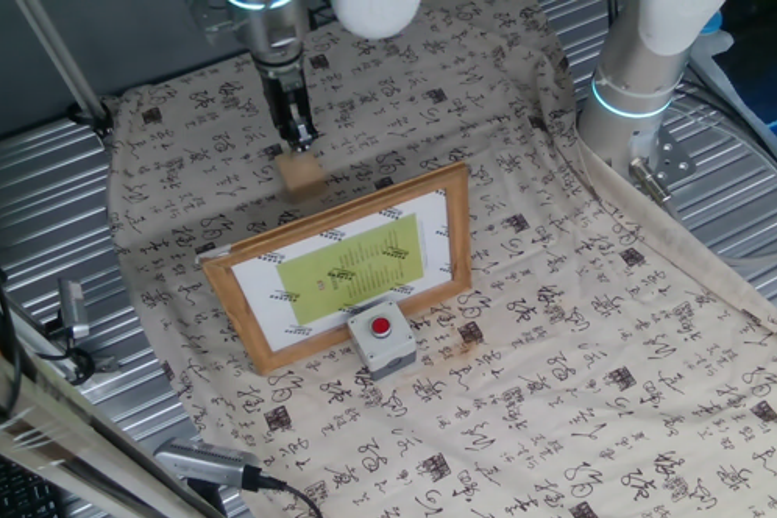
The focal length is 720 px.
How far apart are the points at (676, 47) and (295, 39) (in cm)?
50.3
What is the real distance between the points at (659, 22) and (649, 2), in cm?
3.6
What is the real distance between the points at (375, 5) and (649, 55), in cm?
40.9
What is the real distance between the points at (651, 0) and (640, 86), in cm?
15.8
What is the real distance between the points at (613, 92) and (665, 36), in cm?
13.1
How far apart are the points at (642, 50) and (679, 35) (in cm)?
5.2
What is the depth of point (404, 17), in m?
0.796
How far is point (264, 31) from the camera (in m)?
0.882
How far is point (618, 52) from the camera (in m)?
1.004
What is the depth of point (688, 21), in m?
0.922
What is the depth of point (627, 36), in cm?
97.4
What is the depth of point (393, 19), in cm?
79.1
